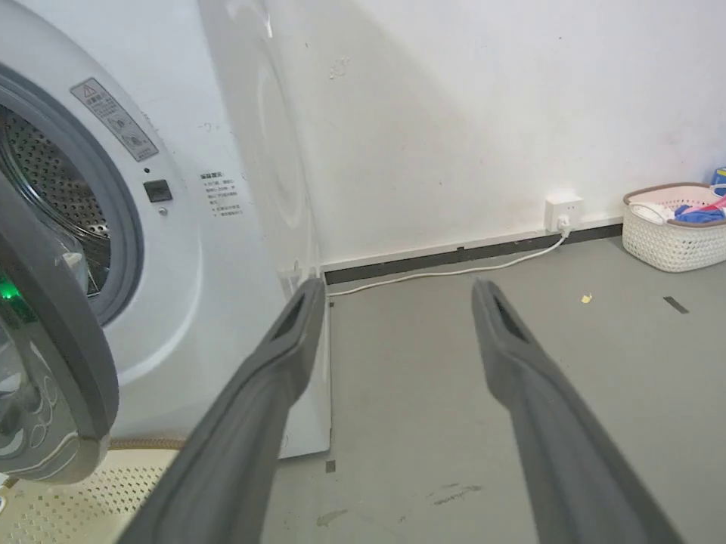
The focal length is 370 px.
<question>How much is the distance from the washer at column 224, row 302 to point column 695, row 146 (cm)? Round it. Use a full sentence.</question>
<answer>The distance from the washer at column 224, row 302 to point column 695, row 146 is 125 centimetres.</answer>
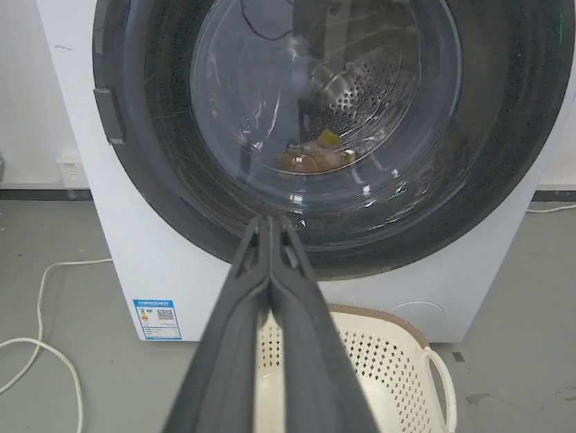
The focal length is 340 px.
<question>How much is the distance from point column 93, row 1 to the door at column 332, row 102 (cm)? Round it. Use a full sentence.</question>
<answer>The distance from point column 93, row 1 to the door at column 332, row 102 is 29 centimetres.</answer>
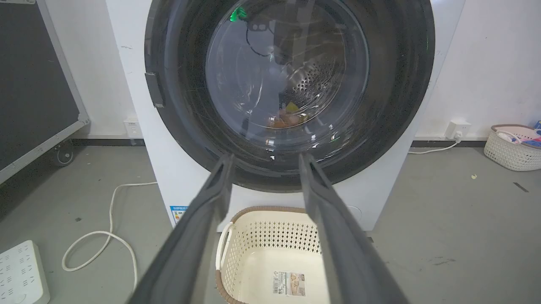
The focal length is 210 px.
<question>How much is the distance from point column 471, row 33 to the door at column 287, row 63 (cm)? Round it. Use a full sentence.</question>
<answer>The distance from point column 471, row 33 to the door at column 287, row 63 is 98 centimetres.</answer>
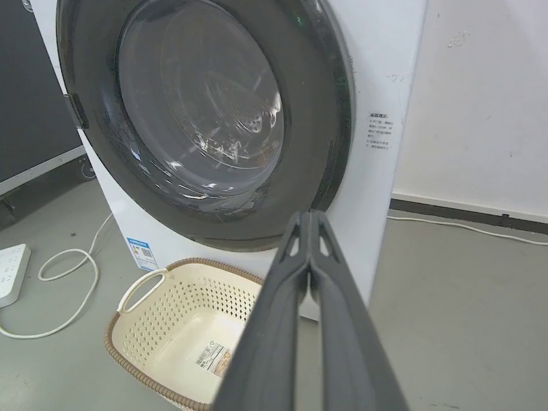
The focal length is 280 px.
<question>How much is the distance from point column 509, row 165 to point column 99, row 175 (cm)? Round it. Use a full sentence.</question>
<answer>The distance from point column 509, row 165 to point column 99, row 175 is 108 centimetres.</answer>
